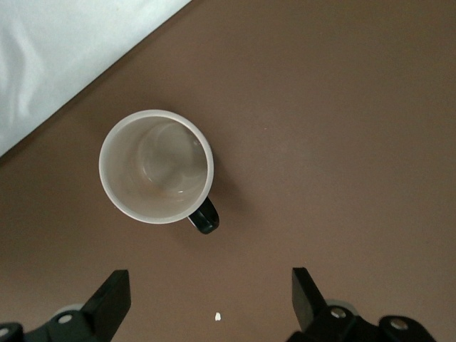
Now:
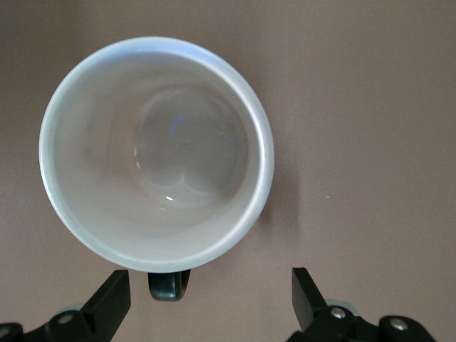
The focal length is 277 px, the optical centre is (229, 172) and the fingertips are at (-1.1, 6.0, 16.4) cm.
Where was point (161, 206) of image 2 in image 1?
[178, 199]
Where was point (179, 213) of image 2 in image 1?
[190, 196]
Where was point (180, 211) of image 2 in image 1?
[191, 194]
